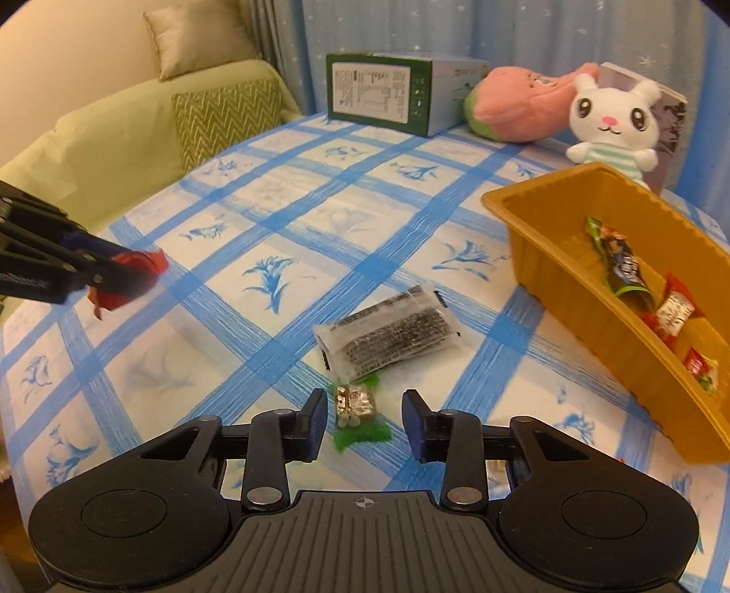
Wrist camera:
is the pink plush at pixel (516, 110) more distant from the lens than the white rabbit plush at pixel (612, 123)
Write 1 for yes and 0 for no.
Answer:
1
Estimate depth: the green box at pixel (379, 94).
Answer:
45.6 cm.
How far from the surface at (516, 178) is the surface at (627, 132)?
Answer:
16.5 cm.
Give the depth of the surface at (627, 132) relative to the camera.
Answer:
26.2 cm.
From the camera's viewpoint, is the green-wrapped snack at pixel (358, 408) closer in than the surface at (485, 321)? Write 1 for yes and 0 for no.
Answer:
1
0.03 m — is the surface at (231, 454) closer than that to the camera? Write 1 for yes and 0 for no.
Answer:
0
